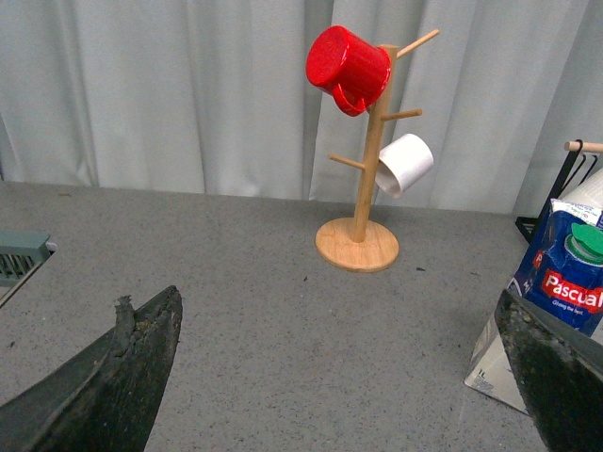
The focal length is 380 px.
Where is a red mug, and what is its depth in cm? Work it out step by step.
Location: (349, 68)
Edges: (309, 50), (382, 91)
Size in pixels = √((382 - 309)² + (91 - 50)²) = 84 px
Real size ≈ 9.4 cm
Distance = focal length · real size / size in pixels = 380 · 9.4 / 84 = 42.5 cm
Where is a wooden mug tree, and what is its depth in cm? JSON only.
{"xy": [354, 244], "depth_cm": 58.3}
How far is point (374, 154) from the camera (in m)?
0.500
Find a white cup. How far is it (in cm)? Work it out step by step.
Location: (405, 160)
Edges: (378, 184), (424, 142)
Size in pixels = √((424 - 378)² + (184 - 142)²) = 62 px
Real size ≈ 9.0 cm
Distance = focal length · real size / size in pixels = 380 · 9.0 / 62 = 55.2 cm
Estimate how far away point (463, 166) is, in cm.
67.4
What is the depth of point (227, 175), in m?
0.702
